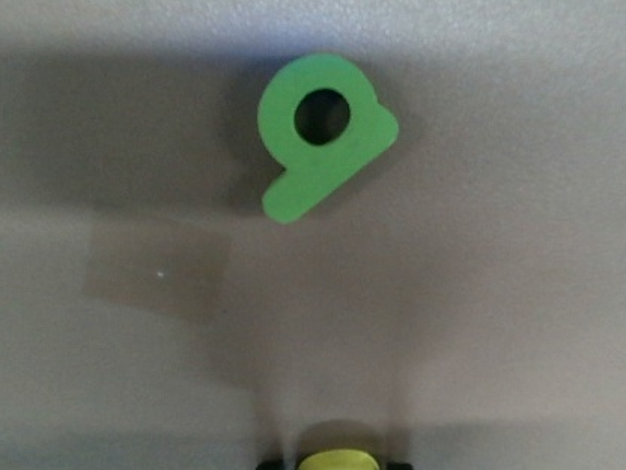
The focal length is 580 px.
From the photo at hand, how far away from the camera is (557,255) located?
0.436 ft

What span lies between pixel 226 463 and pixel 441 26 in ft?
0.387

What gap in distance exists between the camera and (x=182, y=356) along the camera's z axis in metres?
0.143

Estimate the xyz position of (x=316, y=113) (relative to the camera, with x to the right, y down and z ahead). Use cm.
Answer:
(0.1, -2.5, 12.5)

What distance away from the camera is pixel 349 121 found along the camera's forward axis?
0.389ft

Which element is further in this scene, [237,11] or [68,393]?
[68,393]

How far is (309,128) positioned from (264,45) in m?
0.018

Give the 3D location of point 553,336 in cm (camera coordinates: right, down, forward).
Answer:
(6.0, 2.5, 13.9)

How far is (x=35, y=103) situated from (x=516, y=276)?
0.363 ft

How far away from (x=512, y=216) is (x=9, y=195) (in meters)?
0.110

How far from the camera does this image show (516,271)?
13.4 cm

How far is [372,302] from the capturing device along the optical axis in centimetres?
13.8

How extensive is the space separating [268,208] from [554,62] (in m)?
0.067

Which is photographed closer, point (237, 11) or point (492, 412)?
point (237, 11)

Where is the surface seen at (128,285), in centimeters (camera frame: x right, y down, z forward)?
(-4.2, 1.2, 13.8)

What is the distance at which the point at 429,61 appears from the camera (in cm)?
12.2

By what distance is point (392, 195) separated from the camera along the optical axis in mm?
130

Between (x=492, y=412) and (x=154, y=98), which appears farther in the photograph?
(x=492, y=412)

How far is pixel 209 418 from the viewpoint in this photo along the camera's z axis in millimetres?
148

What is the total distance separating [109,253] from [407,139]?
71 mm

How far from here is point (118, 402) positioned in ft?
0.482
